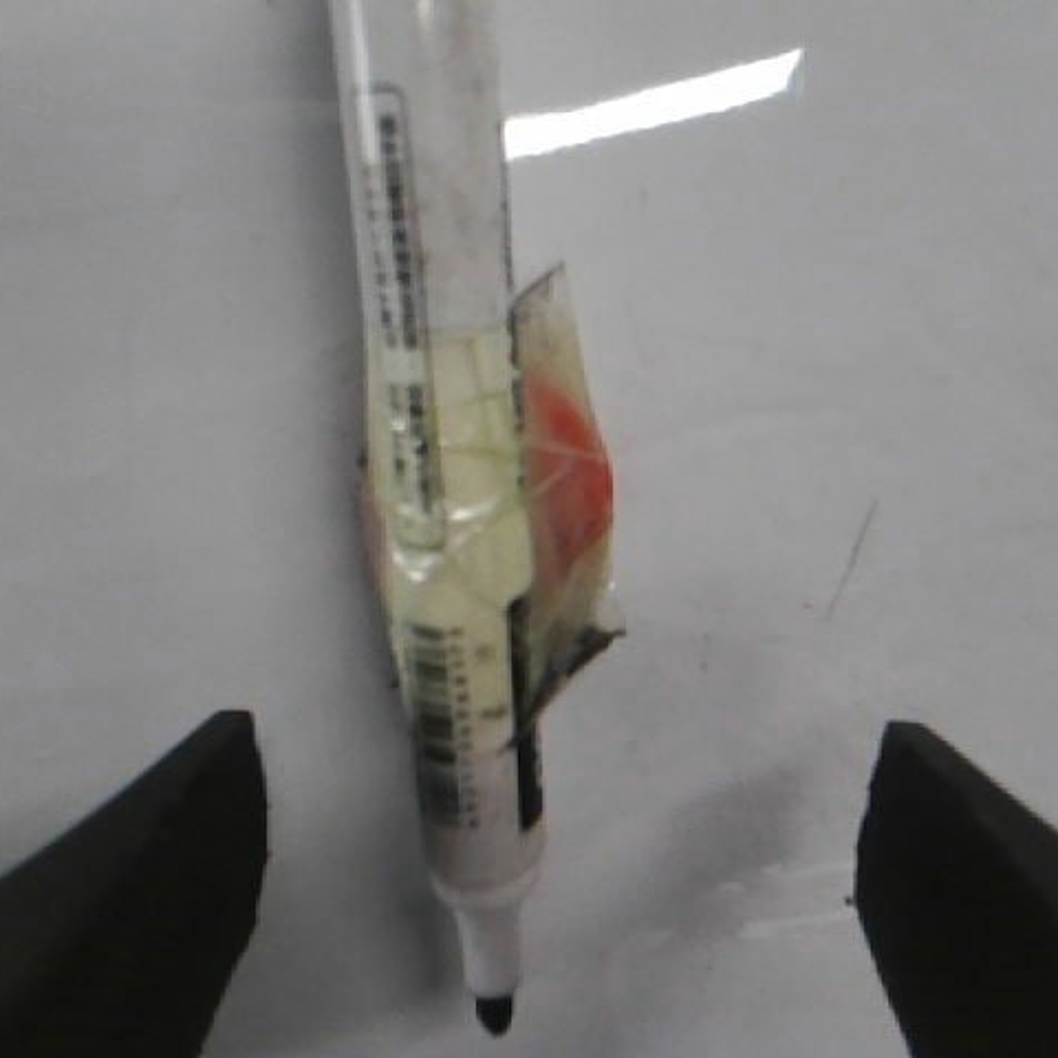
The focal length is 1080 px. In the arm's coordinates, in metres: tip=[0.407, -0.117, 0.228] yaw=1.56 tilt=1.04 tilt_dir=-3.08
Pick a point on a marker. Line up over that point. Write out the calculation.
Marker: pixel (437, 552)
Spot straight below the gripper: (598, 946)
Gap right in the image ≈ -0.010 m
Gap up in the image ≈ 0.017 m
Image right, in the arm's axes = (cos(yaw), sin(yaw)) = (cos(1.56), sin(1.56)) = (0.011, 1.000)
Image up, in the arm's axes = (-sin(yaw), cos(yaw)) = (-1.000, 0.011)
Move = gap right × image right + gap up × image up = -0.010 × (0.011, 1.000) + 0.017 × (-1.000, 0.011) = (-0.017, -0.010) m
Target = tip + move = (0.407, -0.117) + (-0.017, -0.010) = (0.390, -0.127) m
Distance to move = √((-0.017)² + (-0.010)²) = 0.01972 m
Lined up before moving (within 0.02 m)? 0.01972 < 0.02, so yes
